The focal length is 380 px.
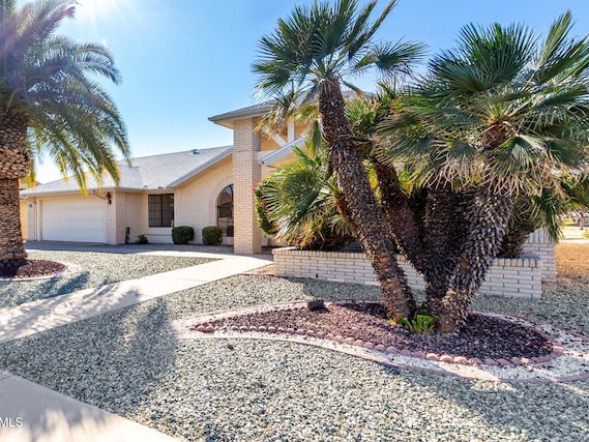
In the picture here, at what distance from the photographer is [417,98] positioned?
5.13 m

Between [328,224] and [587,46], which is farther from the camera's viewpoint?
[328,224]

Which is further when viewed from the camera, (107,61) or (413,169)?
(107,61)

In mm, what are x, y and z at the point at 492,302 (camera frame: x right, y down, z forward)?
(3725, 1544, 7356)

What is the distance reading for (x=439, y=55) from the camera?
5.09 meters

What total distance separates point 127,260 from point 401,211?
420 inches

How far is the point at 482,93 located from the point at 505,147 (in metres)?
0.74

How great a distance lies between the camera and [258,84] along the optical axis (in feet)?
19.9

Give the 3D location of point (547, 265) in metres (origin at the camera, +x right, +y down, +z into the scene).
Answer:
(6.08, 1.07, 9.45)

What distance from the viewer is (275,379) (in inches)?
155

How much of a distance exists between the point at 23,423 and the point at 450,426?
3522mm

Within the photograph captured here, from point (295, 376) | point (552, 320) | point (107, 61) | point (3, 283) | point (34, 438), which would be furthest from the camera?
point (107, 61)

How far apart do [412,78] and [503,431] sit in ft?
14.8

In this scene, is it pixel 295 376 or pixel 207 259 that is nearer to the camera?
pixel 295 376

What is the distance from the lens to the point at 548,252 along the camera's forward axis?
30.8 feet

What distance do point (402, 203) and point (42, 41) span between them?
416 inches

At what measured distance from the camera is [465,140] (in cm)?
510

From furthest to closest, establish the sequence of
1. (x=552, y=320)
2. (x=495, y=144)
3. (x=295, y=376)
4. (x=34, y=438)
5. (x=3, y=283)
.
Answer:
(x=3, y=283) → (x=552, y=320) → (x=495, y=144) → (x=295, y=376) → (x=34, y=438)

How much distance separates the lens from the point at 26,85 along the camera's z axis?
10.1m

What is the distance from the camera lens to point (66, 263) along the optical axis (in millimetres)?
12405

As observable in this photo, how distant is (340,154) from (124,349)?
4.03 m

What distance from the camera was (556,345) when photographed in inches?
201

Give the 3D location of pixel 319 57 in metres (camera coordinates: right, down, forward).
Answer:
(0.36, -2.38, 5.57)
